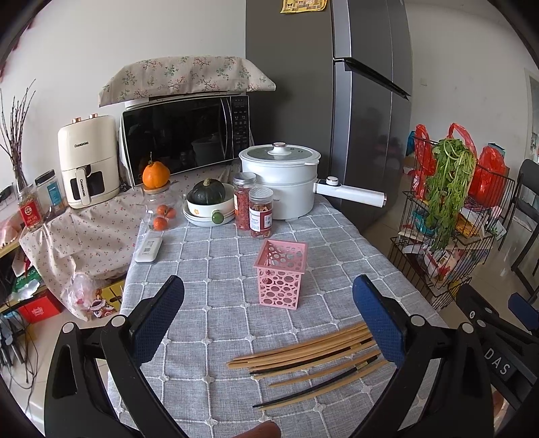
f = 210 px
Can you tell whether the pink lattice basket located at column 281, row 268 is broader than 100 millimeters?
no
